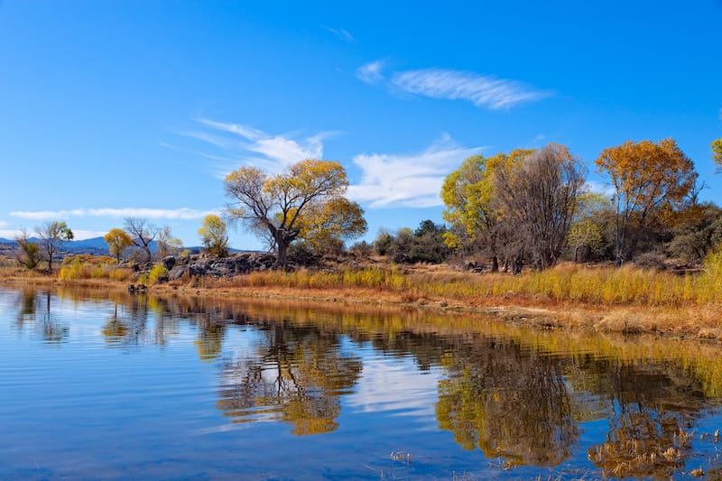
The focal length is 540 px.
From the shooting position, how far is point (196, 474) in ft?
20.8

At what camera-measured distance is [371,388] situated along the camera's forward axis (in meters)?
11.0

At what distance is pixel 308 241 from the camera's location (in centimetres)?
5700

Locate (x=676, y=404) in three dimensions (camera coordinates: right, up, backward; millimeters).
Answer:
(5486, -2857, -9453)

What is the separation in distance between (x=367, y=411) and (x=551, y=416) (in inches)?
118

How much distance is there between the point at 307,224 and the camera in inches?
2192

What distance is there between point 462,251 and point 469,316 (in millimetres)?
28375

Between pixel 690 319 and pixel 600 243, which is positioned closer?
pixel 690 319

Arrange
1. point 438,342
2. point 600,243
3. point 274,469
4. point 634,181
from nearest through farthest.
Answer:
1. point 274,469
2. point 438,342
3. point 634,181
4. point 600,243

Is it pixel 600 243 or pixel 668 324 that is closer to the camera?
pixel 668 324

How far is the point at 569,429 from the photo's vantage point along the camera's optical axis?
26.6ft

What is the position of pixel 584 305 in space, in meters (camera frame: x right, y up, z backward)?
(10.26, -2.99, -24.97)

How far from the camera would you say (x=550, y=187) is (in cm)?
3950

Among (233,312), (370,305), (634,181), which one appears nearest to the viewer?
(233,312)

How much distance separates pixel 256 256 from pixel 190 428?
5056 cm

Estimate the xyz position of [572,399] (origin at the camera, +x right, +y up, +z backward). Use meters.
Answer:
(3.87, -2.91, -9.95)

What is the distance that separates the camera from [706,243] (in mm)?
49281

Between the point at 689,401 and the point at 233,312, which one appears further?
the point at 233,312

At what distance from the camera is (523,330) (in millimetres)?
21641

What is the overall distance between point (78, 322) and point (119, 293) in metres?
24.2

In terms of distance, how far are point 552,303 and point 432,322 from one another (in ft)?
22.3

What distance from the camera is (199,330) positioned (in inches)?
826

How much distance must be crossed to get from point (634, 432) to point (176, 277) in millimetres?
51989
